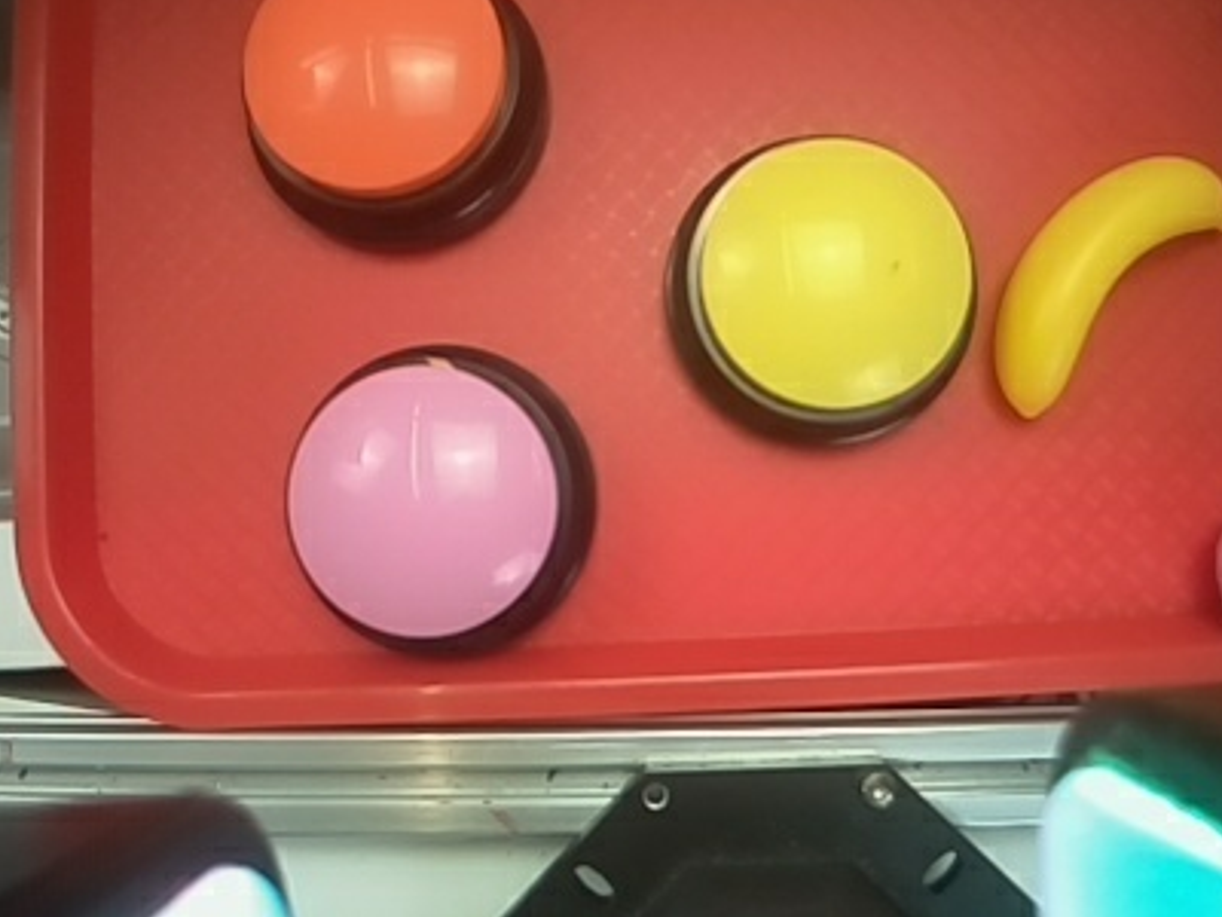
Q1. Planning a pinch grasp on the yellow button @ [835, 279]: how wide is it? I need it in centimetres.
A1. 7.4

Q2. I'm wondering how far the yellow button @ [835, 279] is from the toy @ [1095, 273]. I need it in centimetres.
A2. 7.6

Q3. distance from camera to the yellow button @ [835, 279]? I need it in centimetres.
A3. 26.0

